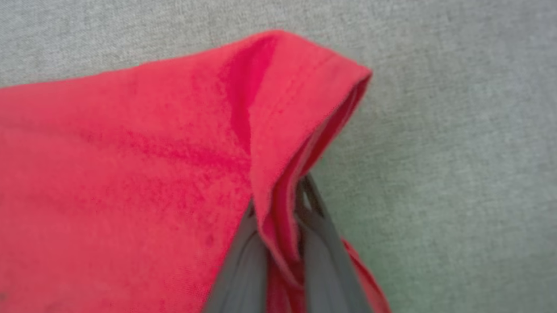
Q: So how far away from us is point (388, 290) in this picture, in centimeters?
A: 10.5 cm
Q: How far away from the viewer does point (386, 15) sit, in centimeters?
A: 10.7 cm
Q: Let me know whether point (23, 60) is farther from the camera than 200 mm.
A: no
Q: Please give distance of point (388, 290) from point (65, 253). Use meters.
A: 0.126 m
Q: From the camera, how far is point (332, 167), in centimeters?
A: 10.7 cm
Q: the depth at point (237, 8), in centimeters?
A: 11.4 cm
